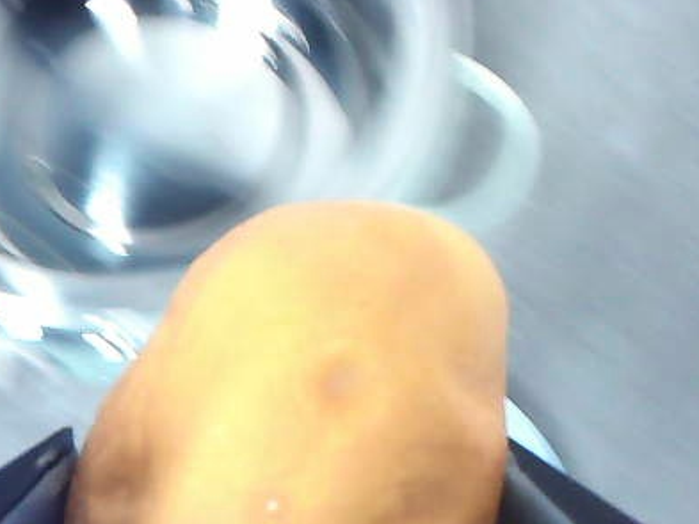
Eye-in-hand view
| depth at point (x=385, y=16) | 32.5 centimetres. |
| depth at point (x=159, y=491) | 9.1 centimetres. |
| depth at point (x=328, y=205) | 12.0 centimetres. |
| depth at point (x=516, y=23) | 45.7 centimetres. |
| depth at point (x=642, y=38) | 46.4 centimetres. |
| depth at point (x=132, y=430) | 9.9 centimetres. |
